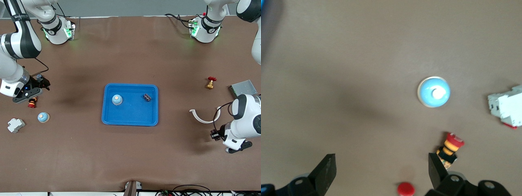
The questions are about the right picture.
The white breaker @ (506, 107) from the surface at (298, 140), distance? 439 mm.
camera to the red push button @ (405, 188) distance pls 342 mm.
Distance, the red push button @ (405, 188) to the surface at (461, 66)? 287 mm.
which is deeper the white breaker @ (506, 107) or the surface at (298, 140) The surface at (298, 140).
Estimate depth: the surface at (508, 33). 313 mm.
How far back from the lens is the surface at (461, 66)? 323 mm.
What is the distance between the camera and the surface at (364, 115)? 340 mm.
